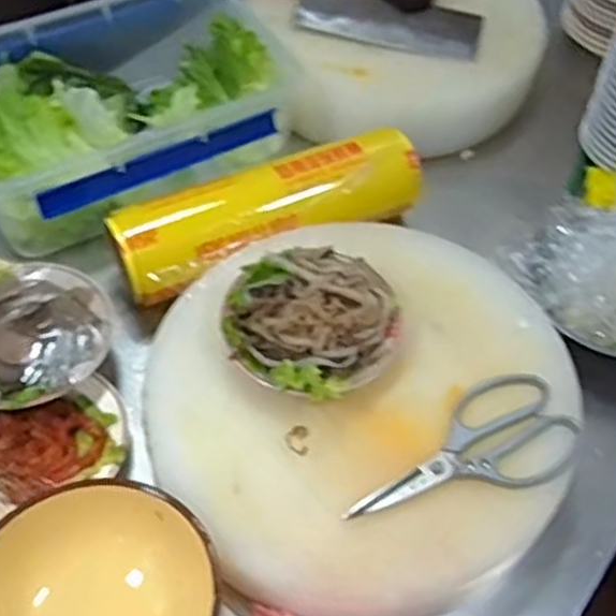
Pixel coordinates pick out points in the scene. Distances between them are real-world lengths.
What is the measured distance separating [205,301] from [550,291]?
1.020 feet

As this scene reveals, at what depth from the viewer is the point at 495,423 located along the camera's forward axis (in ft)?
2.034

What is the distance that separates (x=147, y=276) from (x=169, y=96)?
0.304 meters

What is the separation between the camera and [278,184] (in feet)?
2.471

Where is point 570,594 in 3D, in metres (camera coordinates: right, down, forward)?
(0.211, 0.230, 0.618)

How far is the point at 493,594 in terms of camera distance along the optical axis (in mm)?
610

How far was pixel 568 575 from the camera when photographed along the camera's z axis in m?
0.629

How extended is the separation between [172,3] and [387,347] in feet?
1.671

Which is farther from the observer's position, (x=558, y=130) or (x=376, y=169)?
(x=558, y=130)

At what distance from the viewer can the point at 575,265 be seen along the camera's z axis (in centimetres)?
73.7

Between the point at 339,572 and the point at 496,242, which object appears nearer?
the point at 339,572

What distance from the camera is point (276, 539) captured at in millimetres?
574

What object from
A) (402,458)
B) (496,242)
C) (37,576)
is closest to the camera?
(37,576)

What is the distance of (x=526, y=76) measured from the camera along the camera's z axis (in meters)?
0.936

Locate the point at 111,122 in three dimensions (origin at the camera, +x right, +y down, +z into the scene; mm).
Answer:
(-207, -195, 851)

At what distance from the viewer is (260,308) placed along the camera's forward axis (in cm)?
64.8

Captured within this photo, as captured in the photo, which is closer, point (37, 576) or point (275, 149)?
point (37, 576)

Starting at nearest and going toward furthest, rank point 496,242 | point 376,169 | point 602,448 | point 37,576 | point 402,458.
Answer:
point 37,576 < point 402,458 < point 602,448 < point 376,169 < point 496,242

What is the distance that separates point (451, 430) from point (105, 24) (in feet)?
1.923

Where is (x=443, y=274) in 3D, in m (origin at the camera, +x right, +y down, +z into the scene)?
(0.122, -0.030, 0.707)

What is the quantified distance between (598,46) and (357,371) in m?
0.641

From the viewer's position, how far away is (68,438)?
66.2 centimetres

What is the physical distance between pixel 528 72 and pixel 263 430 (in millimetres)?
569
